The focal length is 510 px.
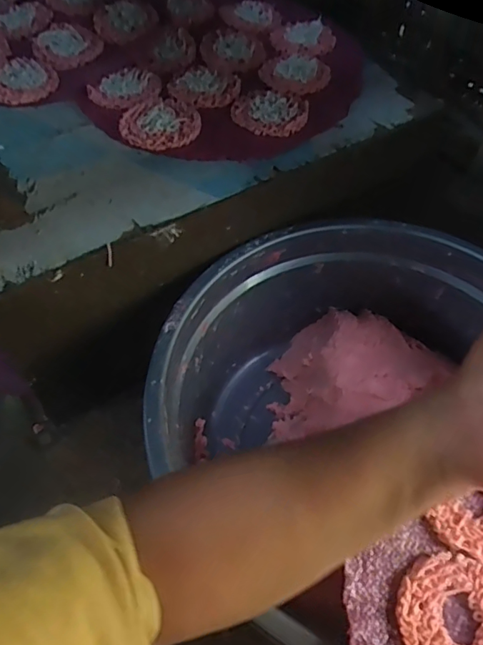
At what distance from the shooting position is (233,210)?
18.84 inches

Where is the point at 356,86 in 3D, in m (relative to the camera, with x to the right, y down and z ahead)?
(0.129, -0.265, 0.574)

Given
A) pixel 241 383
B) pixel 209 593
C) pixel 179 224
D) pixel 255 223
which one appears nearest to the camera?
pixel 209 593

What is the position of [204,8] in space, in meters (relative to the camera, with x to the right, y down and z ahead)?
(-0.045, -0.384, 0.626)

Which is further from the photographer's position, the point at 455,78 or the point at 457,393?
the point at 455,78

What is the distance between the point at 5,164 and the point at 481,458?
466mm

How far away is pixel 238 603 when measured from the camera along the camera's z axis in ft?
0.832

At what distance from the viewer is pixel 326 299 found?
2.063 ft

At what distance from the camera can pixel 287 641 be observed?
320 mm

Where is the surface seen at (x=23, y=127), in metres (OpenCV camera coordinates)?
(-0.219, -0.195, 0.512)

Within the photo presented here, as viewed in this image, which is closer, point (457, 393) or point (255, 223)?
point (457, 393)

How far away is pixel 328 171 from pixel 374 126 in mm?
77

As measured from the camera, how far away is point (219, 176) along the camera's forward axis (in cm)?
48.9

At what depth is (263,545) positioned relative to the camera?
9.79 inches

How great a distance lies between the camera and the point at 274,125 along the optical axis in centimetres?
52.7

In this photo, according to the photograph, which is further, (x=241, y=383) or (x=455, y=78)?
(x=455, y=78)

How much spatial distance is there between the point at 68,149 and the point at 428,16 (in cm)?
56.8

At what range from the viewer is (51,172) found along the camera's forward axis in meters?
0.481

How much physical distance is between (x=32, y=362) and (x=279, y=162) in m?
0.305

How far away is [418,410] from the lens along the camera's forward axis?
270 millimetres

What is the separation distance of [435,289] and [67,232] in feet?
1.301

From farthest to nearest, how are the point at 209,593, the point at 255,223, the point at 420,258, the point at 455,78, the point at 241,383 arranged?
the point at 455,78 → the point at 241,383 → the point at 420,258 → the point at 255,223 → the point at 209,593

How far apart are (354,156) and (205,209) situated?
177mm
